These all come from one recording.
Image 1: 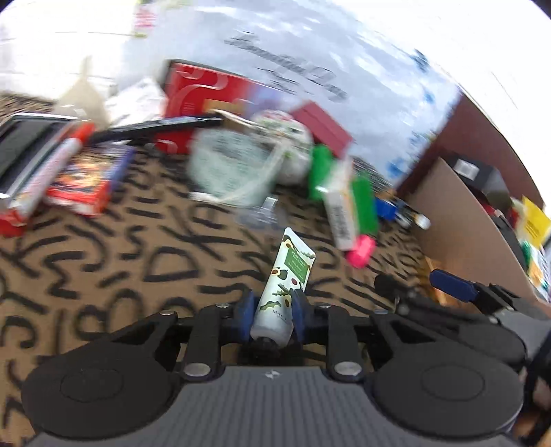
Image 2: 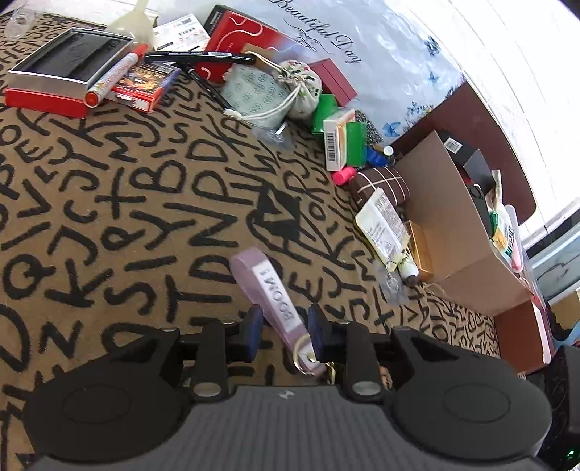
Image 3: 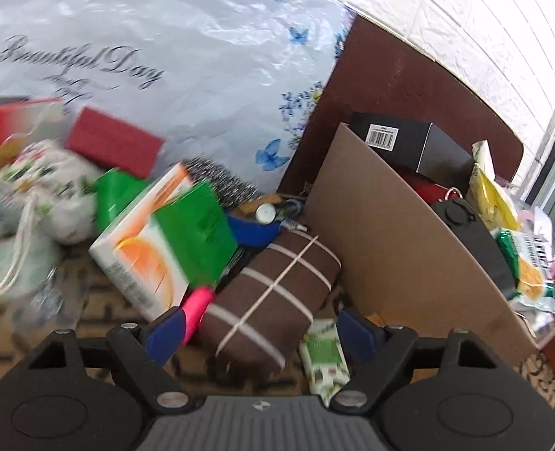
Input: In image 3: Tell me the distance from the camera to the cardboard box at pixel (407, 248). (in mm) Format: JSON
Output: {"answer_mm": 209}
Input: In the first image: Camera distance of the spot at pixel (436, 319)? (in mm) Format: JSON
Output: {"answer_mm": 131}
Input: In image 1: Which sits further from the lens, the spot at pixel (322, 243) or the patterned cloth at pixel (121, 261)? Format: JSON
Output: {"answer": "spot at pixel (322, 243)"}
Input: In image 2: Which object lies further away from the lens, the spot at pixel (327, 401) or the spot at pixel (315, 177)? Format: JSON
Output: {"answer": "spot at pixel (315, 177)"}
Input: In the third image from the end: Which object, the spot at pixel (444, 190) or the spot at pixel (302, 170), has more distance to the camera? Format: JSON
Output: {"answer": "spot at pixel (444, 190)"}
